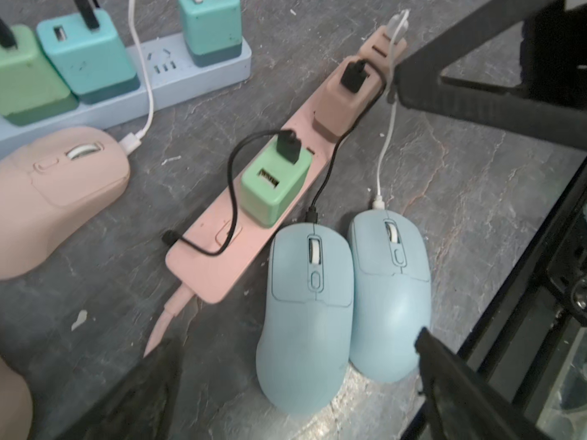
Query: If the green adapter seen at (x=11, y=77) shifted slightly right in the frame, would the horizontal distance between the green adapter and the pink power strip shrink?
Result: Yes
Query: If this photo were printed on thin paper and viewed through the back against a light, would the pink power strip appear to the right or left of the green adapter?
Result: Left
